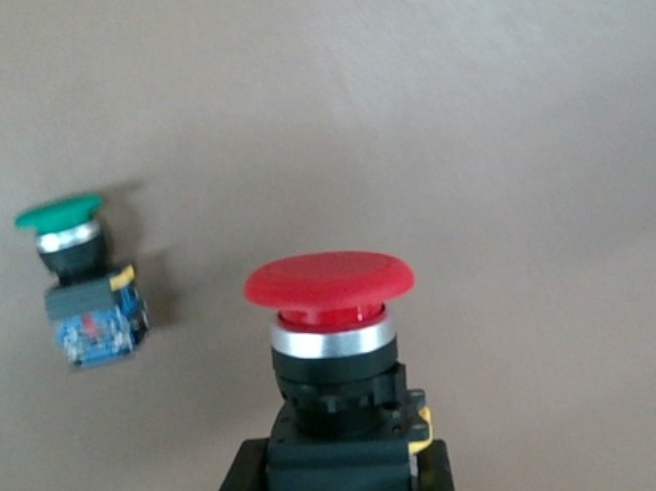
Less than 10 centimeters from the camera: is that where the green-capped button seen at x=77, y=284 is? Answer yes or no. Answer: no
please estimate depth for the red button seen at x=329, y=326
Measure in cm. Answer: 13.8
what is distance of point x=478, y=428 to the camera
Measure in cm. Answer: 34.0
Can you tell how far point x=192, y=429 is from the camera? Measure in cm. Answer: 34.5
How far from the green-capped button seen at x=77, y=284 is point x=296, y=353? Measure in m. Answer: 0.196
